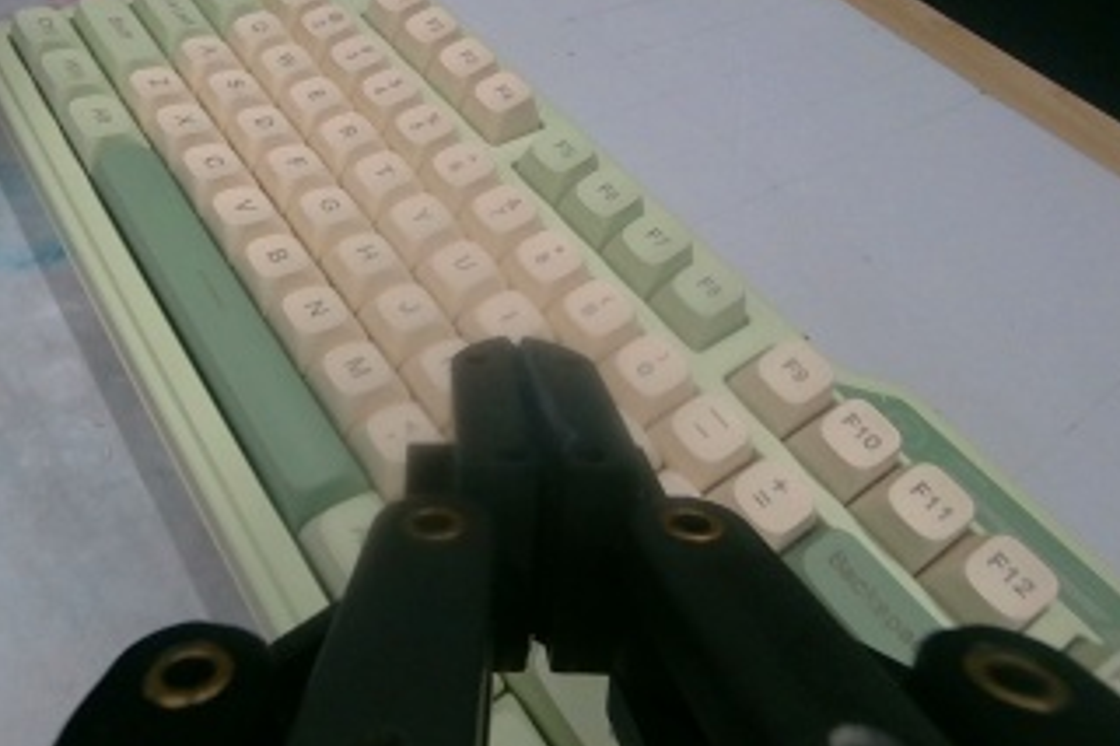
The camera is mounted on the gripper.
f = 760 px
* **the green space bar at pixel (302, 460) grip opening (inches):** 0.7
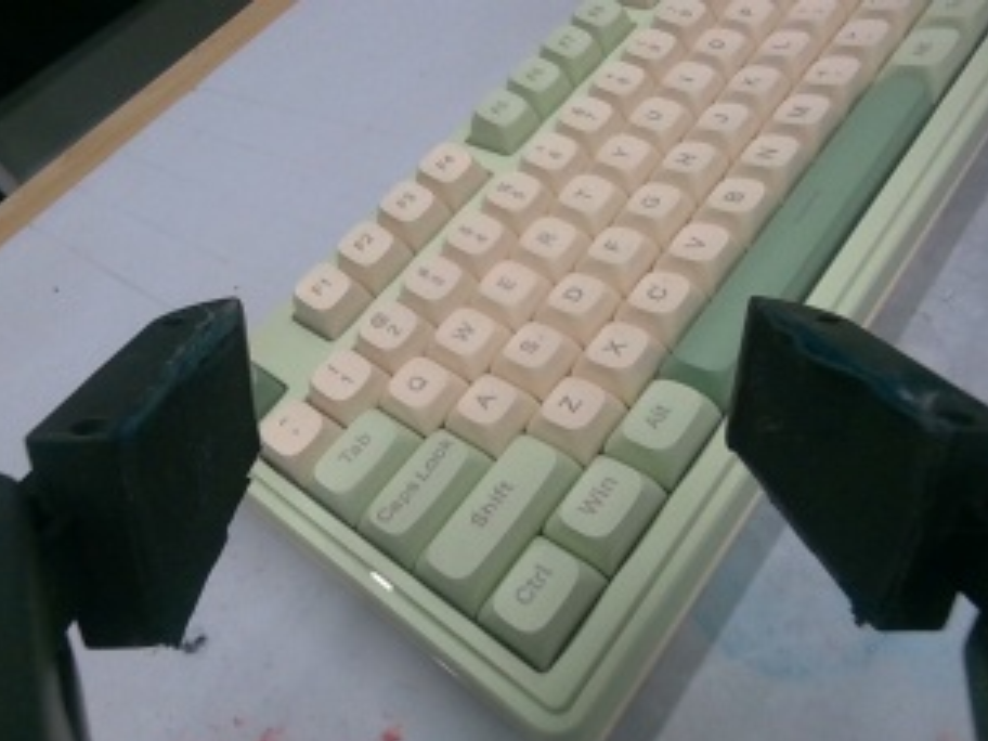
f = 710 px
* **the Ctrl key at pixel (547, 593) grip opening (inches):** 0.6
